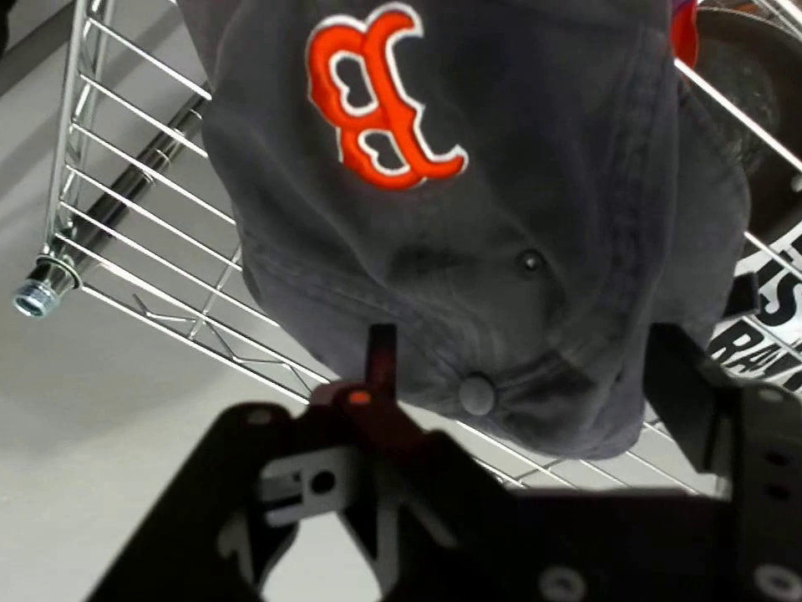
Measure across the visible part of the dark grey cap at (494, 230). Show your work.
Actual size ≈ 16.3 cm
Edges: (237, 230), (744, 230)
Size in the image = 744 - 237 = 507 px
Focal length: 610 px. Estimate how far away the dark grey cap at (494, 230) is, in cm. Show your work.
Depth = focal length × actual size / size in the image = 610 × 16.3 / 507 = 19.6 cm
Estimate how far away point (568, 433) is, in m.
0.201
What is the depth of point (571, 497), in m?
0.097
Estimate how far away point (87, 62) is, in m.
0.254
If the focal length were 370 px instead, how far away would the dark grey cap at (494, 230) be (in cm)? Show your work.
Depth = focal length × actual size / size in the image = 370 × 16.3 / 507 = 11.9 cm
